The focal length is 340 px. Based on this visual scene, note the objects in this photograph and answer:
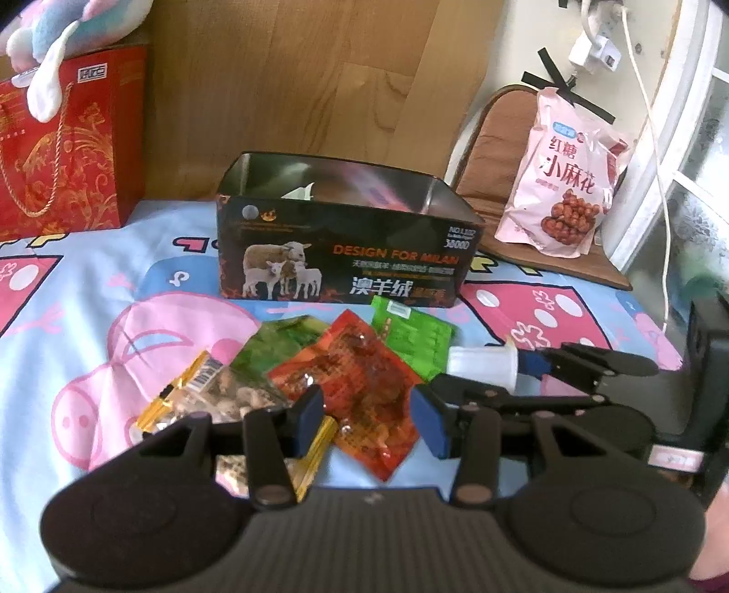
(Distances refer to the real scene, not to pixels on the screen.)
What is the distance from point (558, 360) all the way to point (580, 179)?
0.317 m

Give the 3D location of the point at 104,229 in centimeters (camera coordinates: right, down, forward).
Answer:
(-29.5, -9.2, 27.7)

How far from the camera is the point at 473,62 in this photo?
1.083ft

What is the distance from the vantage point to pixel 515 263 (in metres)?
0.406

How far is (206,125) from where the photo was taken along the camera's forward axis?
33.1cm

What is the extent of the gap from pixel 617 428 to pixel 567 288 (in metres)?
0.318

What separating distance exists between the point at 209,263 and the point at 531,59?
19.64 inches

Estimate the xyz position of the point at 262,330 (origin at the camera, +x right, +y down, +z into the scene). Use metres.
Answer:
(-0.074, 0.012, 0.218)

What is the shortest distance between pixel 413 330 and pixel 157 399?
6.79 inches

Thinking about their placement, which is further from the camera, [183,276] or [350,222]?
[183,276]

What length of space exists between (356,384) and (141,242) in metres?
0.252

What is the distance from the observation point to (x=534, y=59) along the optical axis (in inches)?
13.71

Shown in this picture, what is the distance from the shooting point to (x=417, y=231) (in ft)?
0.786

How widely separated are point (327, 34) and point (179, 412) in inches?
15.53

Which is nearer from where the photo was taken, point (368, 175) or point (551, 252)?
point (368, 175)

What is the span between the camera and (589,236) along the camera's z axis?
473 millimetres

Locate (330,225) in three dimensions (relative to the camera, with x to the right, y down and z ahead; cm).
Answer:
(-2.9, -6.0, 22.4)

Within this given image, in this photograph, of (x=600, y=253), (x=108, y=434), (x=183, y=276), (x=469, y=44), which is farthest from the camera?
(x=600, y=253)

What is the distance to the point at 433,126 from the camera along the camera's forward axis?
0.404 m

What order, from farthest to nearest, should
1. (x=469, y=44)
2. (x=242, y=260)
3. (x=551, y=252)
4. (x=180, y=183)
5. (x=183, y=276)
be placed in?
1. (x=551, y=252)
2. (x=180, y=183)
3. (x=469, y=44)
4. (x=183, y=276)
5. (x=242, y=260)

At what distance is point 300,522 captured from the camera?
5.1cm

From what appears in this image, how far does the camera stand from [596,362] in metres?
0.199
